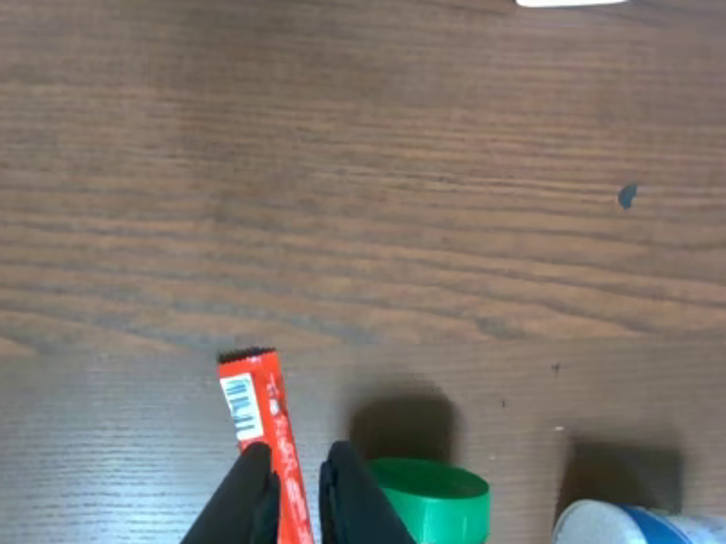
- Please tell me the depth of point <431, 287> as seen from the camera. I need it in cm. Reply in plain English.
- Point <431, 287> sits 33.9 centimetres from the camera.
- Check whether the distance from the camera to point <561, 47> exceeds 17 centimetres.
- Yes.
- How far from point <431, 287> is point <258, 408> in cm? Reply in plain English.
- The straight-line distance between point <258, 408> and point <431, 287> is 11.7 centimetres.
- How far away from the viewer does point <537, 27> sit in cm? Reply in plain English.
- Looking through the camera, point <537, 27> is about 35.9 centimetres away.
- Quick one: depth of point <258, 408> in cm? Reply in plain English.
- The z-distance from the camera to point <258, 408> is 30.4 centimetres.
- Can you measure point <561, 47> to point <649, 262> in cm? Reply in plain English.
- The 3D distance between point <561, 47> and point <649, 262> comes to 13.9 centimetres.
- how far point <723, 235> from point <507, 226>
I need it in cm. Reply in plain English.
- Taking depth into account, point <723, 235> and point <507, 226> are 14.3 centimetres apart.
